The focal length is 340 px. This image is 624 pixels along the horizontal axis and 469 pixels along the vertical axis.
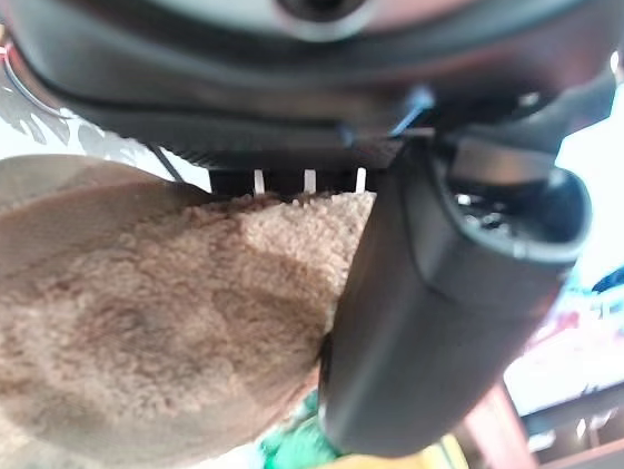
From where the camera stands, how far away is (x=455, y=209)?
67 millimetres

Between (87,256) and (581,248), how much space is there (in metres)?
0.125

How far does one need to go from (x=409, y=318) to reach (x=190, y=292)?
0.066 meters

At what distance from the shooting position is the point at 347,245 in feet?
0.370

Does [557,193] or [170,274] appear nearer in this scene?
[557,193]

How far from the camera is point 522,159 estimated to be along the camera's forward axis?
2.68 inches

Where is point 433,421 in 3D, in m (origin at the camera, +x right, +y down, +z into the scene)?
(0.036, 0.056, 0.096)

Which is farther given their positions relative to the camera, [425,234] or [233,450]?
[233,450]

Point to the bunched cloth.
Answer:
(131,340)

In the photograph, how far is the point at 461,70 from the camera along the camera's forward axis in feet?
0.187

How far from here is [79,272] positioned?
0.317ft

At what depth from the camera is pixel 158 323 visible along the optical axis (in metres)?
0.101

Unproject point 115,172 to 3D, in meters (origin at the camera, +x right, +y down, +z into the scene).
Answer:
(-0.060, -0.019, 0.104)

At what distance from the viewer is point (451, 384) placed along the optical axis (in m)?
0.087

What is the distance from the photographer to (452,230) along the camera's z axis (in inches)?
2.62

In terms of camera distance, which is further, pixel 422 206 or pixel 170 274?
pixel 170 274

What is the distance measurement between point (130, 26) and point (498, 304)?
3.23 inches

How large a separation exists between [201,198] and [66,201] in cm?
3.8
